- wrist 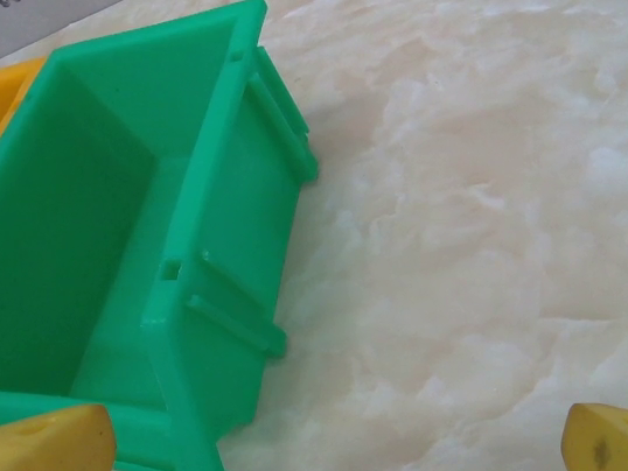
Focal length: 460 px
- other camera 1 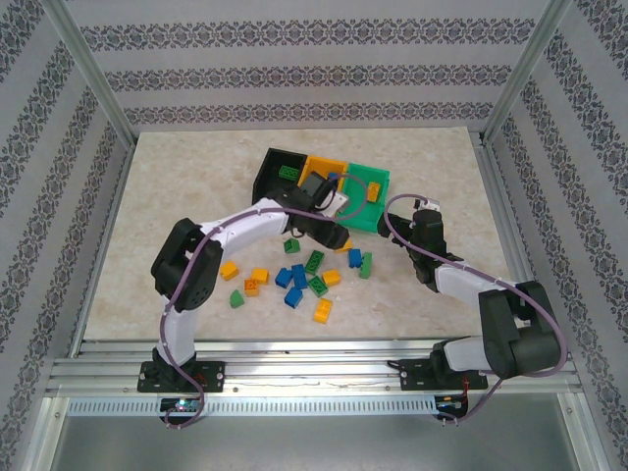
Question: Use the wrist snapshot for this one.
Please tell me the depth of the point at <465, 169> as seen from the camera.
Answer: ~0.207 metres.

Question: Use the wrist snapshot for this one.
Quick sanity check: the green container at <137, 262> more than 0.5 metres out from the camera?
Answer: No.

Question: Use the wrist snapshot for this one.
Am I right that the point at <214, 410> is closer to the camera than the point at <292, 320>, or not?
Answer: Yes.

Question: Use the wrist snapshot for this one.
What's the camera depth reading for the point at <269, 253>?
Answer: ~0.200 metres.

